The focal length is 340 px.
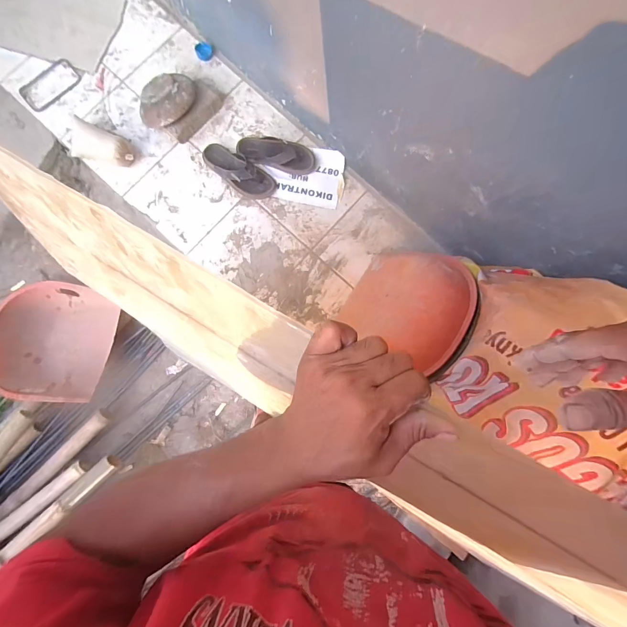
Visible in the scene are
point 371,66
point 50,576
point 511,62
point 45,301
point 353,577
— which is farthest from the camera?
point 45,301

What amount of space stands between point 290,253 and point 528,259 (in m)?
0.71

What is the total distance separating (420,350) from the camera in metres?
0.81

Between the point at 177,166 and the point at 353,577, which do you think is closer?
the point at 353,577

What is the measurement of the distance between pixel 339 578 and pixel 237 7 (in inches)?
51.52

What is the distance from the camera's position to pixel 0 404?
1353mm

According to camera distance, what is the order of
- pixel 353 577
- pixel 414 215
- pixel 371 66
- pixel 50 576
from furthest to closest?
pixel 414 215
pixel 371 66
pixel 353 577
pixel 50 576

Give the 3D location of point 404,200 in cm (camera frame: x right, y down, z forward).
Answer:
(30.2, -37.4, 112.4)

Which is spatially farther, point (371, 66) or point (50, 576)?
point (371, 66)

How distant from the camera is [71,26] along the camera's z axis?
49.44 inches

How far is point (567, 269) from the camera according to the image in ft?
2.73

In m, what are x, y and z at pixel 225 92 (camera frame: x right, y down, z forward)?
(-0.317, -0.795, 1.221)

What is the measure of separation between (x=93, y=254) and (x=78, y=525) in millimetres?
327

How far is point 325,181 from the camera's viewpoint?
3.919 feet

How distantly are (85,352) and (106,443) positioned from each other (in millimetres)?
348

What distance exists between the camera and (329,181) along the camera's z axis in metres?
1.19

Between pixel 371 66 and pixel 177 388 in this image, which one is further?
pixel 177 388

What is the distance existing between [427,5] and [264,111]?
0.74 metres

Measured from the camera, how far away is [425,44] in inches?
26.08

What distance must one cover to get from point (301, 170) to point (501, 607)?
4.960 ft

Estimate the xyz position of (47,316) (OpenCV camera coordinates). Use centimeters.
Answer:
(-103.5, 1.0, 131.9)

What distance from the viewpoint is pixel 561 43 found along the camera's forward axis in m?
0.51

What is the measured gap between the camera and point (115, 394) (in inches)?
50.66
